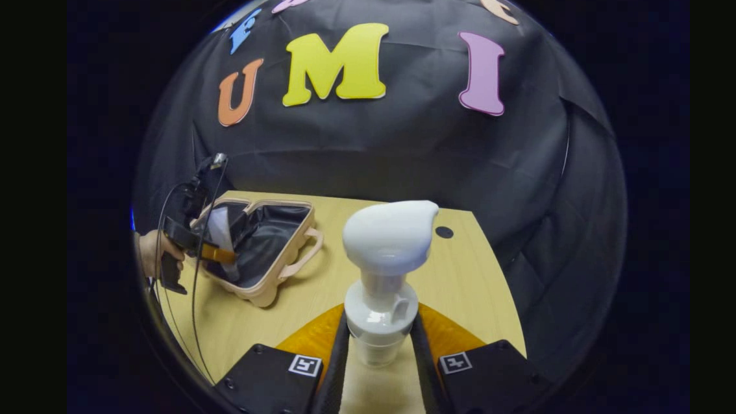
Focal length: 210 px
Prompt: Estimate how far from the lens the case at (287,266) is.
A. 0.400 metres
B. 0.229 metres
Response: A.

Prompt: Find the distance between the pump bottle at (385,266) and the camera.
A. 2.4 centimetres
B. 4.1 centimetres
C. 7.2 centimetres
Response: C.

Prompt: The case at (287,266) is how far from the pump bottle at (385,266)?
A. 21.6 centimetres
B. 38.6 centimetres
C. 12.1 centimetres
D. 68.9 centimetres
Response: B.

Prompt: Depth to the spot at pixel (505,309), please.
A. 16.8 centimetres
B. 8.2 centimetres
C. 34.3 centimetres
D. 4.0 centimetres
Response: C.

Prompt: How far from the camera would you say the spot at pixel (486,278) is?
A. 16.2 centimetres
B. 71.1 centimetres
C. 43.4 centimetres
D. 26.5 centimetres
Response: C.

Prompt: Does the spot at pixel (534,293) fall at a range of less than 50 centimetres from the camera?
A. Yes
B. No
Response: B.

